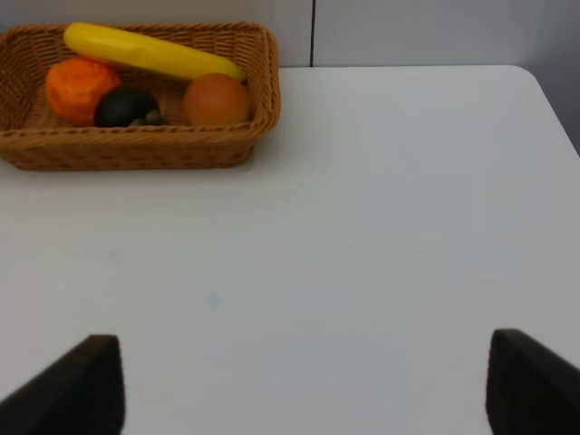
**Question:** From the jaws, how far left or right is the tan basket seen at (136, 145)?
**Answer:** 0.140 m to the left

